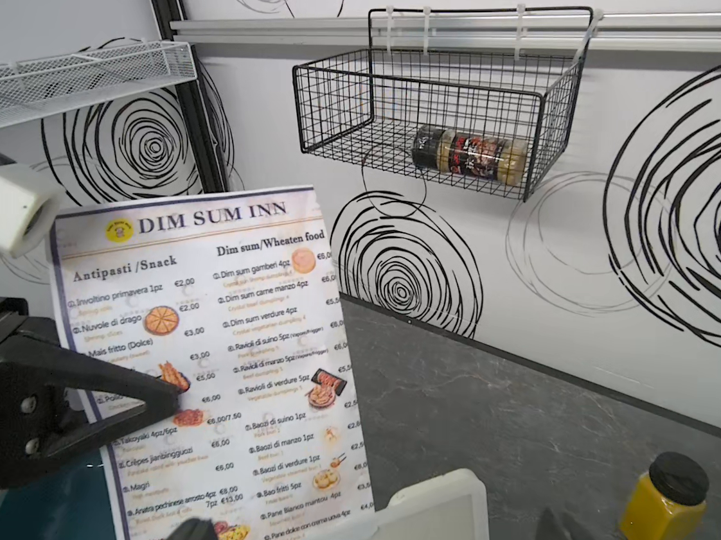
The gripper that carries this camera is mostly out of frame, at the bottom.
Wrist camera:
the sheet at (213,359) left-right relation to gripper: left
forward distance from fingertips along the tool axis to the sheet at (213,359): 5.2 inches
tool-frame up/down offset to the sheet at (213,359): 2.0 inches down
